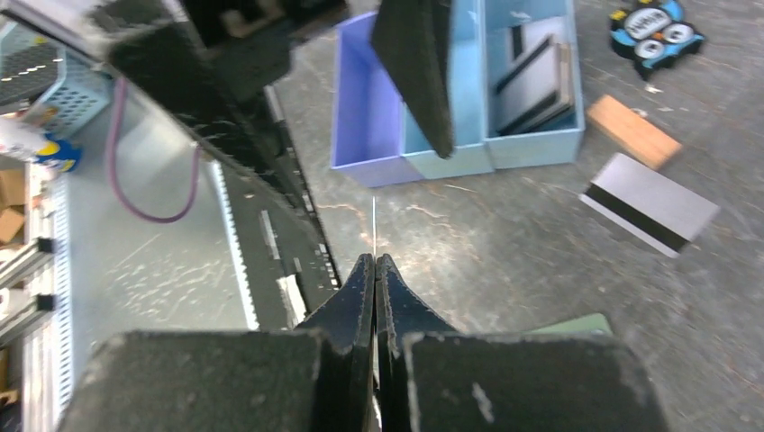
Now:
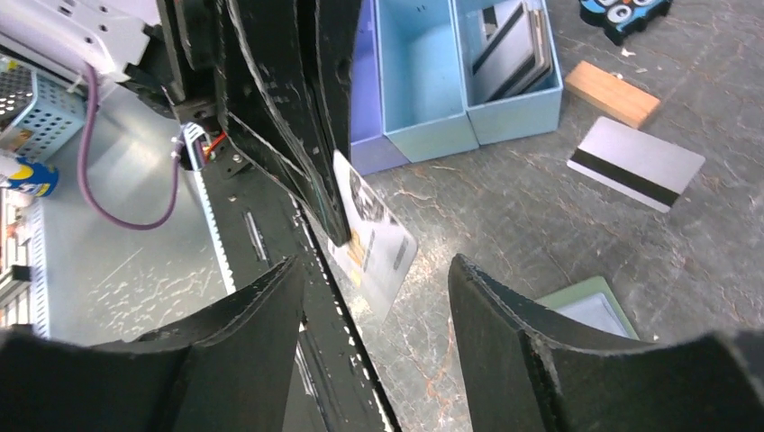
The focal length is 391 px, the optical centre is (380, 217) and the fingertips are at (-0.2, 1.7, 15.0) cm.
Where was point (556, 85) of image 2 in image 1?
[576, 125]
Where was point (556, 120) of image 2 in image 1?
[574, 153]
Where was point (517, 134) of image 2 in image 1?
[534, 163]
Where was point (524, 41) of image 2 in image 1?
[549, 75]
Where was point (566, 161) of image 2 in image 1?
[579, 195]
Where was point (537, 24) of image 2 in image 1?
[563, 59]
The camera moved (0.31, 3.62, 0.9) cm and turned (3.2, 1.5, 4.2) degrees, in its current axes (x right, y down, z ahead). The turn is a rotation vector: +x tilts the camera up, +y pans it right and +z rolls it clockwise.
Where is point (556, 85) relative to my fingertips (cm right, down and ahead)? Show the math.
Match in image 1: (576, 125)
Lens distortion: small
With the camera's turn undone = (576, 125) rotated by (-3.2, -1.5, -4.2) degrees = (555, 135)
Parallax in y = 135 − 85 = 50 px
Pixels from centre = 135 − 217 = -82 px
Depth = (focal length × move down − pixels from centre × move ahead) ÷ parallax = (391 × 3.62 − (-82) × 0.9) ÷ 50 = (1415.42 − (-73.8)) ÷ 50 = 1489.22 ÷ 50 = 29.8 cm
Right of the camera ≈ 13.6 cm
Down from the camera ≈ -10.1 cm
Offset = (right, down, depth) − fingertips = (13.6, -10.1, 29.8) − (-0.2, 1.7, 15.0) = (13.8, -11.8, 14.8) cm
Between the fingers? no
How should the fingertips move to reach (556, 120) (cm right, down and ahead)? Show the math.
Match in image 1: (574, 153)
Lens distortion: small
With the camera's turn undone = (574, 153) rotated by (-3.2, -1.5, -4.2) degrees = (556, 163)
Parallax in y = 163 − 120 = 43 px
Pixels from centre = 163 − 217 = -54 px
Depth = (focal length × move down − pixels from centre × move ahead) ÷ parallax = (391 × 3.62 − (-54) × 0.9) ÷ 43 = (1415.42 − (-48.6)) ÷ 43 = 1464.02 ÷ 43 = 34.0 cm
Right of the camera ≈ 15.5 cm
Down from the camera ≈ -8.5 cm
Offset = (right, down, depth) − fingertips = (15.5, -8.5, 34.0) − (-0.2, 1.7, 15.0) = (15.7, -10.2, 19.0) cm
Between the fingers? no
